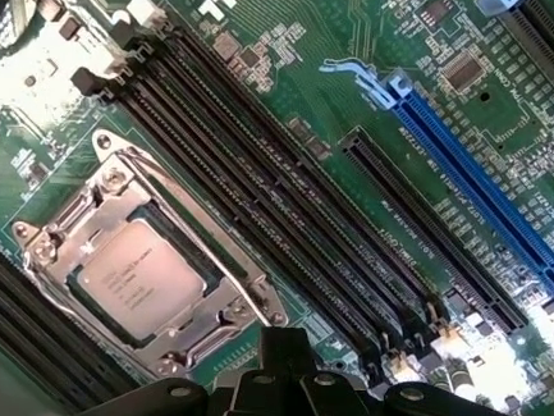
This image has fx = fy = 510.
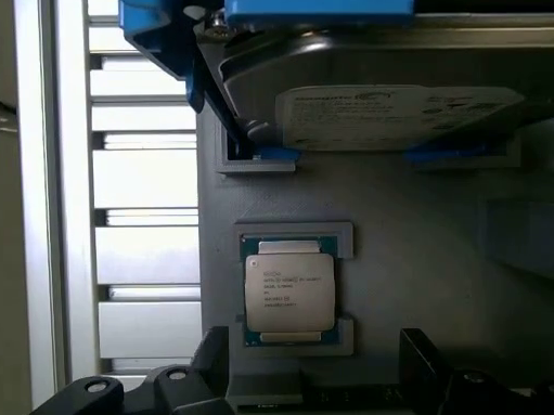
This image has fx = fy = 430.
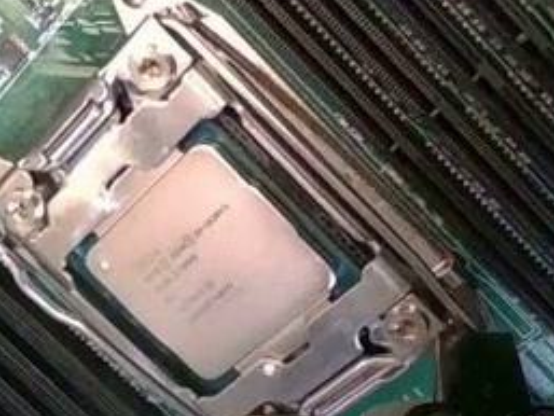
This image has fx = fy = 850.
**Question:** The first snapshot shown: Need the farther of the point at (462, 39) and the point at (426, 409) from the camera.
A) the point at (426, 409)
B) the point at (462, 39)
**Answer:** B

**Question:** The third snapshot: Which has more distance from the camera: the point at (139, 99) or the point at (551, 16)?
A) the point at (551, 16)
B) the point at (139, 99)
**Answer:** B

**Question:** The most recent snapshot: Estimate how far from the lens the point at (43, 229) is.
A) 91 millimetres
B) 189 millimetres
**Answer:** B

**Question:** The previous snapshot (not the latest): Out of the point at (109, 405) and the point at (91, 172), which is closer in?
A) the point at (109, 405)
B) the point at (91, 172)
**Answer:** A

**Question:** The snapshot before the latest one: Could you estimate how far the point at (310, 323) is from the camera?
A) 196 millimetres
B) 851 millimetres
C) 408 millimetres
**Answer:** A

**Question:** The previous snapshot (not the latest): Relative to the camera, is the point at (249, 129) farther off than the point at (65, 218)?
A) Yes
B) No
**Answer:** B

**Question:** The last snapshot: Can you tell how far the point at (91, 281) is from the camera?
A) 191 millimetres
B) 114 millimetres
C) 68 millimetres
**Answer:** A

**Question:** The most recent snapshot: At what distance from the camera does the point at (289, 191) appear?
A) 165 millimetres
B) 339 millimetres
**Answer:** A

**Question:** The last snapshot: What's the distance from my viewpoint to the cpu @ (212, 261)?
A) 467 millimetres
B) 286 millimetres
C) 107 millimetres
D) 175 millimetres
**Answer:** D

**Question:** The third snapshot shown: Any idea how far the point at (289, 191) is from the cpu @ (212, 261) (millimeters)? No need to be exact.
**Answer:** 23 millimetres

